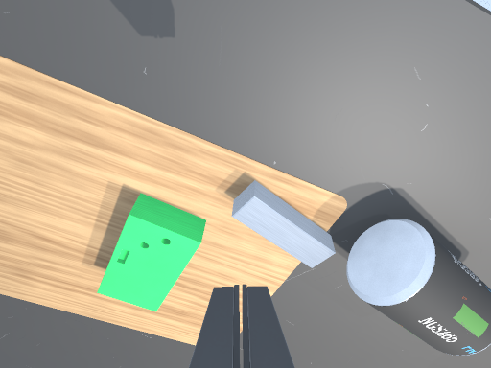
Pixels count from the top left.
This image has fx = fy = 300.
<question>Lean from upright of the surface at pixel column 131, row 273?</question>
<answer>90 degrees</answer>
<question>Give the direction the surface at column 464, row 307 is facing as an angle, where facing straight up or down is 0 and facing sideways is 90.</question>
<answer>36 degrees</answer>
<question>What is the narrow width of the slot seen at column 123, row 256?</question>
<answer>7 mm</answer>
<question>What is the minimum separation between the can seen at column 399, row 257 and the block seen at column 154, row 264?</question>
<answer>126 mm</answer>
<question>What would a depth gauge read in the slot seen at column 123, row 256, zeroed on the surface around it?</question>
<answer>4 mm</answer>
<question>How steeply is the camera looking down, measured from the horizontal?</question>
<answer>55 degrees</answer>
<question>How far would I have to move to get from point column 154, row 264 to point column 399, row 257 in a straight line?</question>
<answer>201 mm</answer>
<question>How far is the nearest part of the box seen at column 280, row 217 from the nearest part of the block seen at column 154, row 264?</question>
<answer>36 mm</answer>
